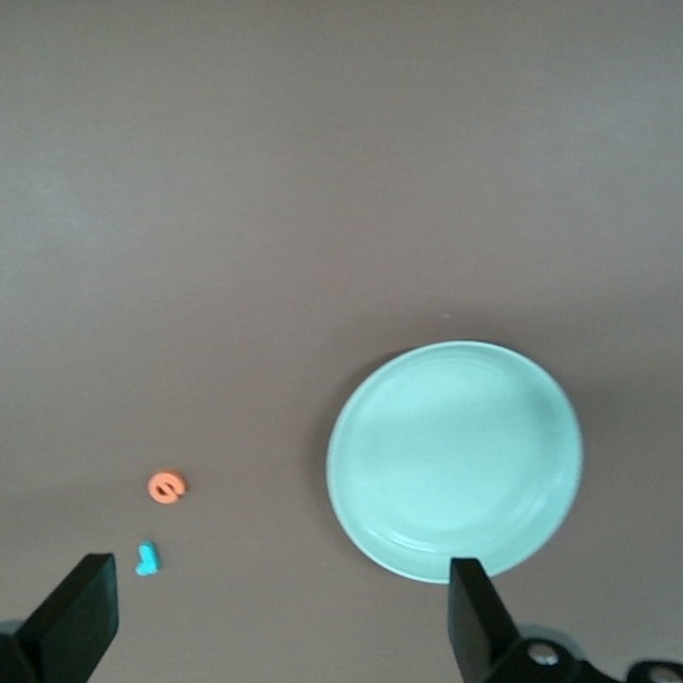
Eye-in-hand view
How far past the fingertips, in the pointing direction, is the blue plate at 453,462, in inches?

roughly 11.8 inches

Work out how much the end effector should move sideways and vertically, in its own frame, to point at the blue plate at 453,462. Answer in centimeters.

11.7 centimeters right; 5.8 centimeters down

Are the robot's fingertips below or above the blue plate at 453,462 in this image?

below

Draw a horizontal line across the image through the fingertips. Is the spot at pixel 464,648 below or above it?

below

